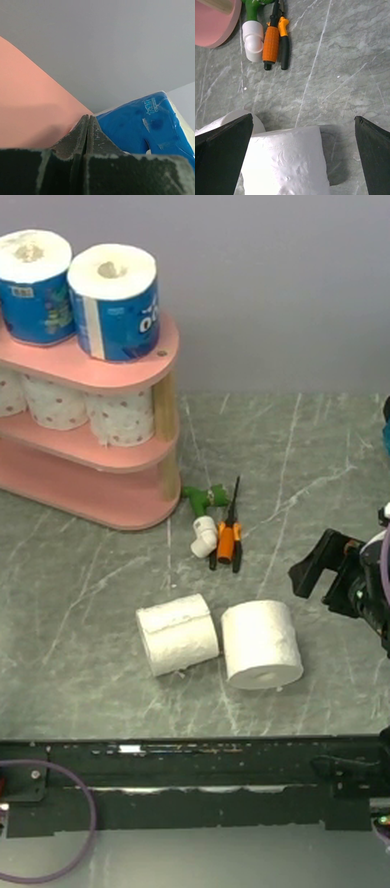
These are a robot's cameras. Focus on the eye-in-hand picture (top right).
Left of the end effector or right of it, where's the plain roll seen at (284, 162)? left
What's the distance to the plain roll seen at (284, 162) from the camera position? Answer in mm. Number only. 200
